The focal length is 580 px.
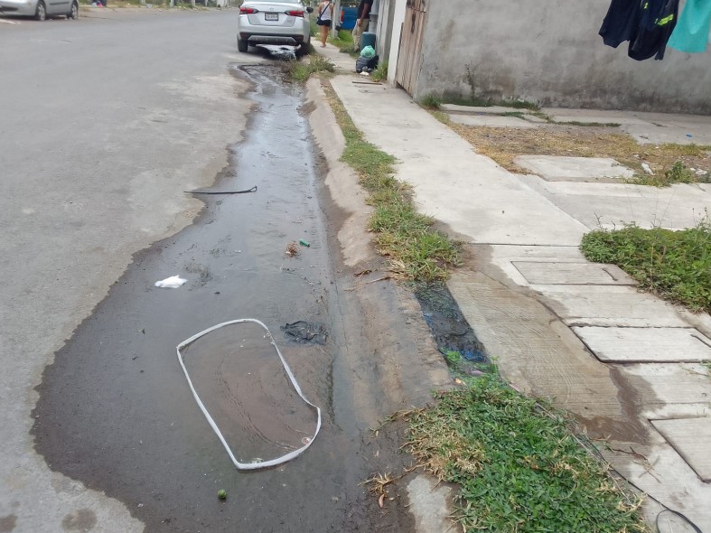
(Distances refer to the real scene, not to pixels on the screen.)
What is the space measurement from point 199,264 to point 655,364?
10.4ft

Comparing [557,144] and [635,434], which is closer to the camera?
[635,434]

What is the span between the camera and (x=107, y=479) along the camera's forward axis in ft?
8.21

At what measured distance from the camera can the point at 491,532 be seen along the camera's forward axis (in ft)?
6.99

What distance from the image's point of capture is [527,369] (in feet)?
10.2

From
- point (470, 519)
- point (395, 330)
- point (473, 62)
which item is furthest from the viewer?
point (473, 62)

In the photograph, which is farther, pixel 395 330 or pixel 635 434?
pixel 395 330

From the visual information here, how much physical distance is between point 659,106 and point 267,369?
35.7ft

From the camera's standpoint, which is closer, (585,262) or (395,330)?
(395,330)

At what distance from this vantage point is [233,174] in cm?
650

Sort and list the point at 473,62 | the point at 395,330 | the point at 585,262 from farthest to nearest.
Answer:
the point at 473,62
the point at 585,262
the point at 395,330

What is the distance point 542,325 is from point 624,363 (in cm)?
51

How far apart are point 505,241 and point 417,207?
0.95 metres

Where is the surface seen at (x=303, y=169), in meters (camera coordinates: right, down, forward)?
(-0.64, -1.19, 7.13)

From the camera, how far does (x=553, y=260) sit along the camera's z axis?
443 centimetres

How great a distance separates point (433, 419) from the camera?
8.94 ft

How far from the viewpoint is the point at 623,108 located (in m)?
11.3

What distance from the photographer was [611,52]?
1060cm

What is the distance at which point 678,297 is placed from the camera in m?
3.94

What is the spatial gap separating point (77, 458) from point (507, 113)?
30.9 feet

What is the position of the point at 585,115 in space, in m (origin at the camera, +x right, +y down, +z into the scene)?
(4.24, -2.78, 10.71)

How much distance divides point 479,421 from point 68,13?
23505 millimetres

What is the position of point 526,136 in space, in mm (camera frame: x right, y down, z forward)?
(2566, -1949, 8751)
